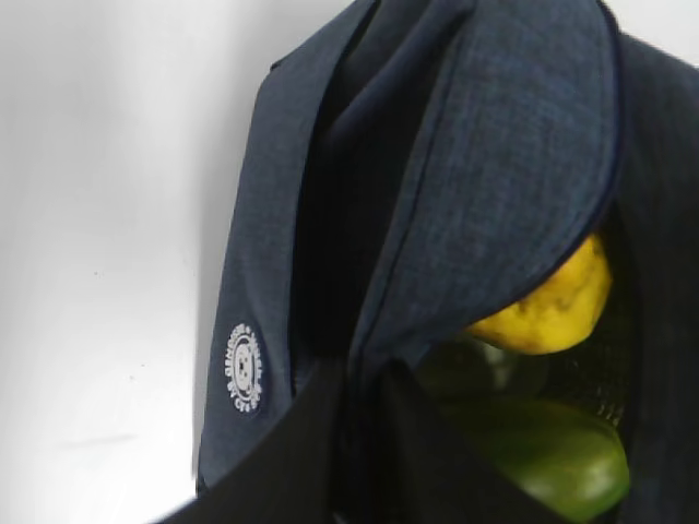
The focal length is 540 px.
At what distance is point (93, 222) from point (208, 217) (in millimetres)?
56

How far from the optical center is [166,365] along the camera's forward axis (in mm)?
278

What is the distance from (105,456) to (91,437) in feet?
0.039

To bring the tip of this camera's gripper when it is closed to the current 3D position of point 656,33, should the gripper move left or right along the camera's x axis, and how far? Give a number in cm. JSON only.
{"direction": "right", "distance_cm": 22.7}

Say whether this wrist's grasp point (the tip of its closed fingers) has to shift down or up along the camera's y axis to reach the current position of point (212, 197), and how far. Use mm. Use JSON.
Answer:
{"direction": "up", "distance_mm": 57}

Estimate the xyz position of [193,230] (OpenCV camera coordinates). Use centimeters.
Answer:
(-8.4, -0.7, 28.8)

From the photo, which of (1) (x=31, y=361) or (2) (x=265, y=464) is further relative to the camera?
(1) (x=31, y=361)

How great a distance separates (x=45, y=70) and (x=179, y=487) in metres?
0.221

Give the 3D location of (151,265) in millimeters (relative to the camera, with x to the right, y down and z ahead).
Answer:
(-103, 11, 280)

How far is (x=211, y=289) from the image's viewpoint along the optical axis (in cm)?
28.9

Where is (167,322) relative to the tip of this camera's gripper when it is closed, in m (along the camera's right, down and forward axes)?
(-0.097, 0.009, 0.160)

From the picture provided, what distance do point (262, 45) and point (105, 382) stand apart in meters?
0.201

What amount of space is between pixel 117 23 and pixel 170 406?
20.2 cm

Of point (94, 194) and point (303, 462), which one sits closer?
point (303, 462)

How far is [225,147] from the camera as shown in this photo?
0.298 metres

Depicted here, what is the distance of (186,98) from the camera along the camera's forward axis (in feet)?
0.963

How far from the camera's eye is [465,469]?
0.249 ft

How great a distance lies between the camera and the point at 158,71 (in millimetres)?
290

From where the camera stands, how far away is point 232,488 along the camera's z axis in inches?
2.70

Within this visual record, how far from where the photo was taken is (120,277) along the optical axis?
275 mm

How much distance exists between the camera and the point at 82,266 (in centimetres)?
27.0

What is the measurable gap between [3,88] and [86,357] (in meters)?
0.138

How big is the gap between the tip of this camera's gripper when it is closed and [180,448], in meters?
0.194

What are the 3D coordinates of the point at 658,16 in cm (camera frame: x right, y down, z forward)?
(23.2, -17.1, 40.7)

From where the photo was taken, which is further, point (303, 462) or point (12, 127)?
point (12, 127)
